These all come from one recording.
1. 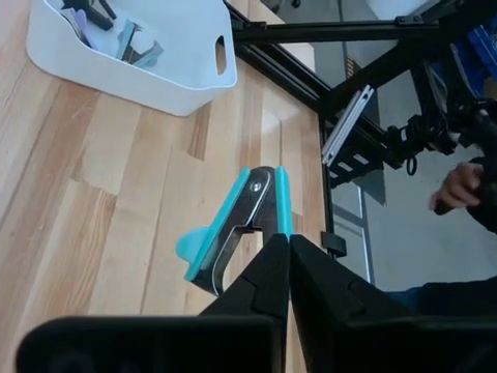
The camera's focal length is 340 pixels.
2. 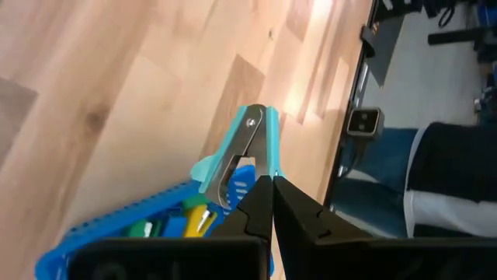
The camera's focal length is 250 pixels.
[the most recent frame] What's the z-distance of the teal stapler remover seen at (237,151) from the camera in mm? 129 mm
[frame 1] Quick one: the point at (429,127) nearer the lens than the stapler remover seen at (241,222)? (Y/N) N
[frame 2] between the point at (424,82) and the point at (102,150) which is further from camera the point at (424,82)
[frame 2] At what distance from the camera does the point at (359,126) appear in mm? 389 mm
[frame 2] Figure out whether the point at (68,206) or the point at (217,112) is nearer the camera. the point at (68,206)
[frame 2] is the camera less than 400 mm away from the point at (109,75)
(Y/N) Y
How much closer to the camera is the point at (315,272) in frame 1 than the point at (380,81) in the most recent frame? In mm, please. 2377 mm
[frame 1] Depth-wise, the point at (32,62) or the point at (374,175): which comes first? the point at (32,62)
